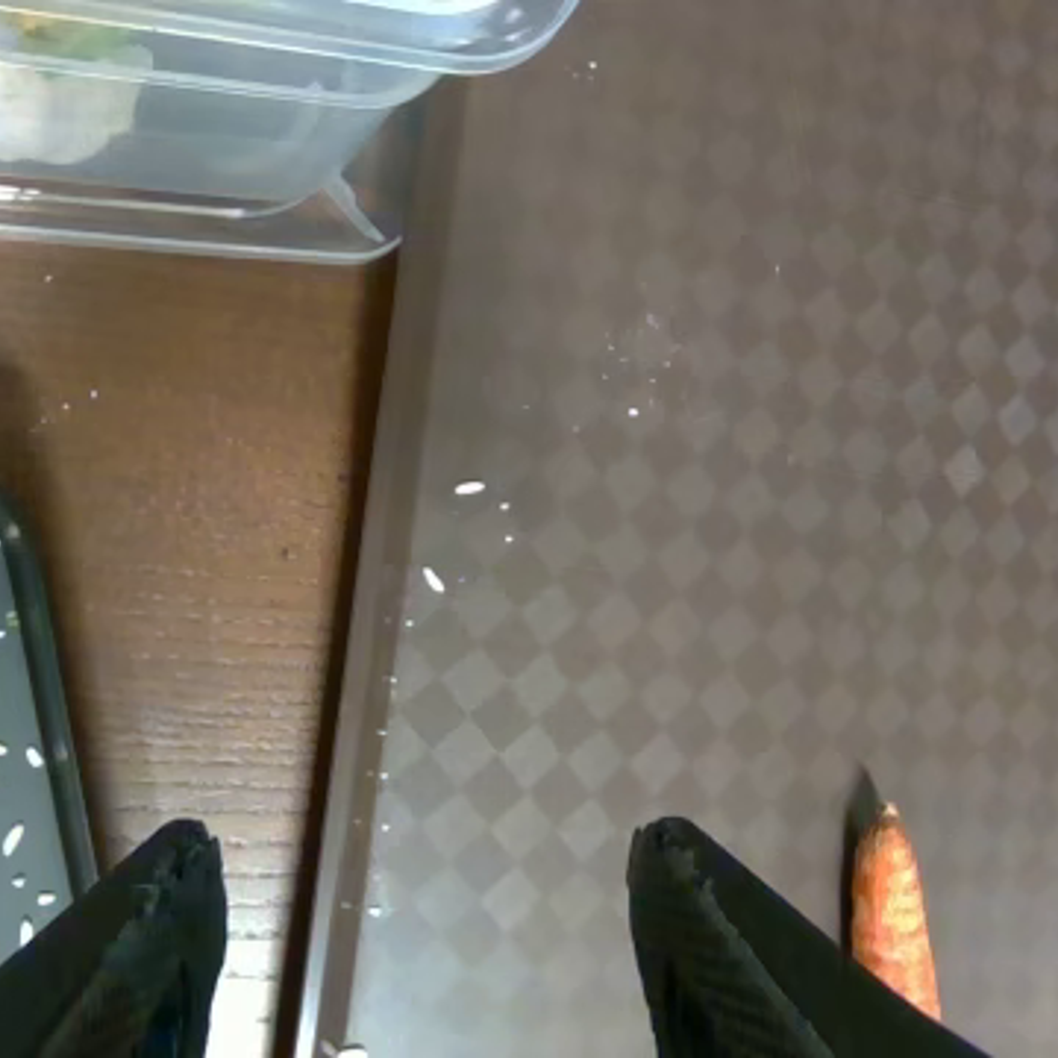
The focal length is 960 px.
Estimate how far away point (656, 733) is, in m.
0.25
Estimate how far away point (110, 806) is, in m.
0.21
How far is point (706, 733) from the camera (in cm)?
25.0
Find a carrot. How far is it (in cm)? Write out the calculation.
Pixel: (891, 944)
Edge pixels: (850, 922), (925, 910)
Apparent span = √((925 − 850)² + (922 − 910)²) = 76 px
True span ≈ 2.0 cm
Distance from the camera = focal length × true span / apparent span = 960 × 2.0 / 76 = 25.3 cm
